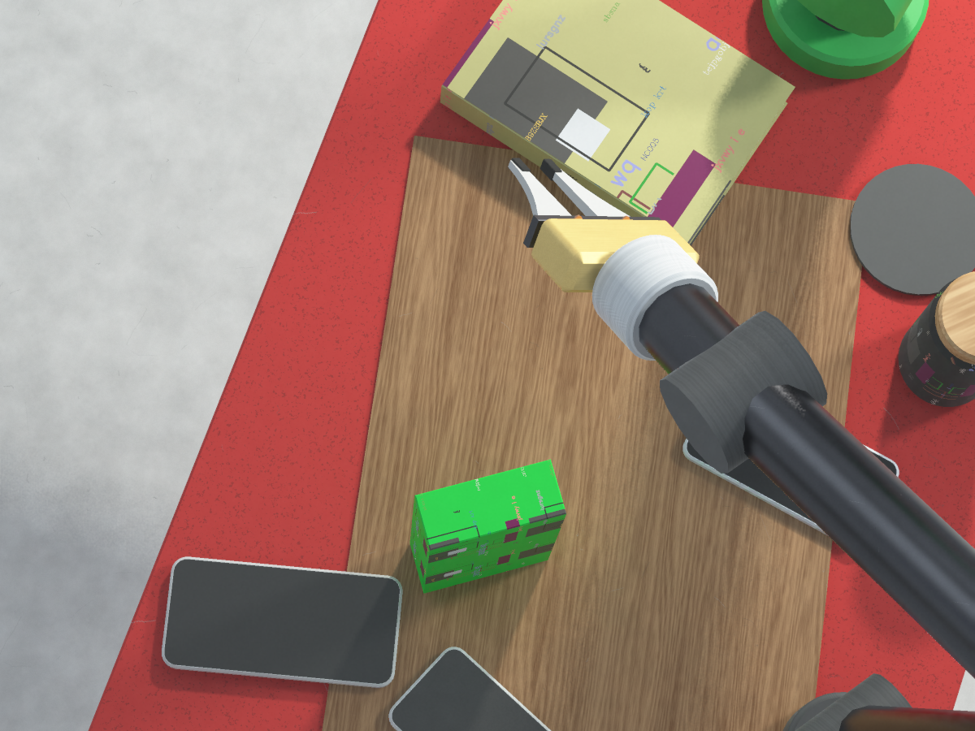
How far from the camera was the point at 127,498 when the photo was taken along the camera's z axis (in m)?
2.649

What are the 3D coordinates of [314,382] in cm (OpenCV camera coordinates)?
(-12.1, 1.2, 182.5)

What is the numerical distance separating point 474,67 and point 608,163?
11.8cm

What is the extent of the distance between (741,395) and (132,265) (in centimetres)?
145.1

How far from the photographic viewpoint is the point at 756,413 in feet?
4.434

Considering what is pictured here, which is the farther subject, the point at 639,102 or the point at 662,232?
the point at 639,102

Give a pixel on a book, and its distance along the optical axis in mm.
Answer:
(620, 101), 1847 mm

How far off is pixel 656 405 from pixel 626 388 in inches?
0.96

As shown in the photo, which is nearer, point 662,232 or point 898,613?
point 662,232

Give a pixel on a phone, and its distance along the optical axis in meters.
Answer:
(282, 622), 1.772 meters

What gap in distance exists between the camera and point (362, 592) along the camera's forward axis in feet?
5.840

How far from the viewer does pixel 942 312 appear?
1.725 metres

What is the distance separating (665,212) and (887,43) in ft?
0.684

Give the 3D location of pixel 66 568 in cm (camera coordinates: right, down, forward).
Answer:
(-42.6, 20.6, 262.9)

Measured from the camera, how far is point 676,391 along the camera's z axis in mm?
1366

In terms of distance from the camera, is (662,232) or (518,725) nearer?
(662,232)

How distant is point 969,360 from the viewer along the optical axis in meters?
1.724

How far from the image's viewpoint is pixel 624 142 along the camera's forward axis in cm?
184.0

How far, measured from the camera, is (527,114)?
184.2cm
